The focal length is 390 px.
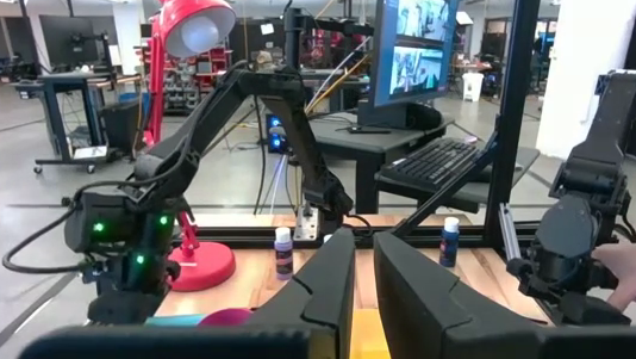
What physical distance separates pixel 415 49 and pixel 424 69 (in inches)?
4.32

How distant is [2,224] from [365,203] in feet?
7.751

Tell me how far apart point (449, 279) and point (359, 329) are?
1.577 feet

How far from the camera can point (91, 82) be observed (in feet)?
10.827

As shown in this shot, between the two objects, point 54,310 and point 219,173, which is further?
point 219,173

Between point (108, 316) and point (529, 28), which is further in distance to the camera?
point (529, 28)

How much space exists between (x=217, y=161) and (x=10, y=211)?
54.84 inches

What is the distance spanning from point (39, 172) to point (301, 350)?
12.112 feet

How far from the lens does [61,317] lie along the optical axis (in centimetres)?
163.3

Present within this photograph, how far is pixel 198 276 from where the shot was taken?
1.958 ft

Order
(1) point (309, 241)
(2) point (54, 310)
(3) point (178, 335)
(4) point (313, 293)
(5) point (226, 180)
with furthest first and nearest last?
(5) point (226, 180)
(2) point (54, 310)
(1) point (309, 241)
(4) point (313, 293)
(3) point (178, 335)

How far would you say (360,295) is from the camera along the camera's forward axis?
0.599m

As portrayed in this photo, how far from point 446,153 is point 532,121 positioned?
3477 mm

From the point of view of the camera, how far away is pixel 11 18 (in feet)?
14.212

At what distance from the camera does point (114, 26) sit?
4190 mm

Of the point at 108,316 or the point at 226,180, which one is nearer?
the point at 108,316

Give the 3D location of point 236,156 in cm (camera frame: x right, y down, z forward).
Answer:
(-69.3, -19.3, 330.9)

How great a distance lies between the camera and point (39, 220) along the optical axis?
2377 millimetres

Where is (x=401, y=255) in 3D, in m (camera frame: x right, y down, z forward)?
(0.019, 0.017, 0.087)

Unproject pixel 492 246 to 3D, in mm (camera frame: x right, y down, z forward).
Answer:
(336, 129, 732)

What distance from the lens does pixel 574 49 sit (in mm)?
3168

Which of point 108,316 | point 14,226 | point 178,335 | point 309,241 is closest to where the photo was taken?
point 178,335

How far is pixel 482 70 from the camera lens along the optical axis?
4.299 m
